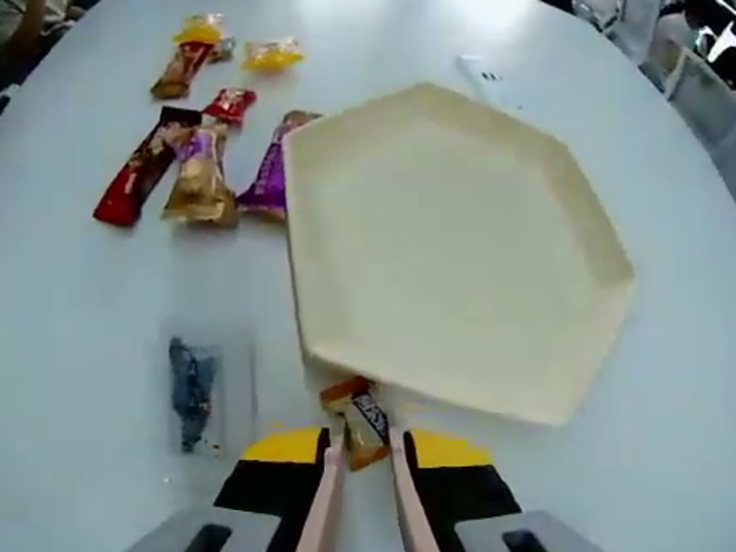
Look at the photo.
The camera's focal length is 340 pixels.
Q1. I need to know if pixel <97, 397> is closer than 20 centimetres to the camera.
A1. yes

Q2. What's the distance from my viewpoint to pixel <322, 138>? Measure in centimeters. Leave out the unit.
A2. 18.0

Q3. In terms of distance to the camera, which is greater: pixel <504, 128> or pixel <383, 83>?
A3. pixel <383, 83>

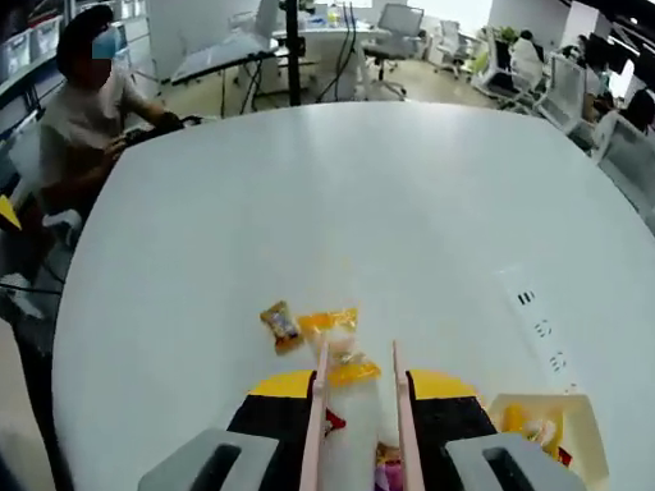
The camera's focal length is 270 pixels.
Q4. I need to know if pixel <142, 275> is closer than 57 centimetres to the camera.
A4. yes

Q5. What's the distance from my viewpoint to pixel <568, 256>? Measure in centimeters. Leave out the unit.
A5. 26.8

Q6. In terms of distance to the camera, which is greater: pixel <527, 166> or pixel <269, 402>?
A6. pixel <527, 166>

